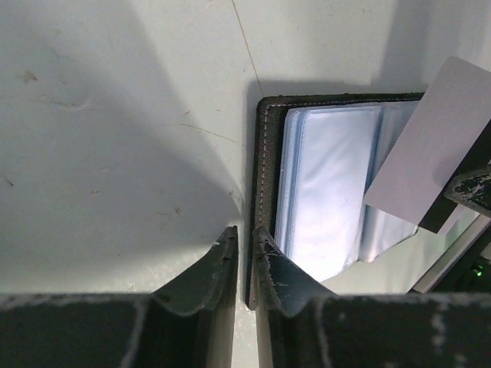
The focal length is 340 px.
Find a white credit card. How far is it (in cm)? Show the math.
Location: (475, 111)
Opposite edges: (408, 121), (481, 166)
Apparent span = sqrt((481 - 408)**2 + (166 - 121)**2) = 86 px
Physical span ~ 4.6 cm
Distance from the camera = focal length * physical span / apparent span = 340 * 4.6 / 86 = 18.2 cm
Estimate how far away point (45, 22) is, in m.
0.091
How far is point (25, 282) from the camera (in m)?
0.108
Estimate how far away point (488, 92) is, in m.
0.167
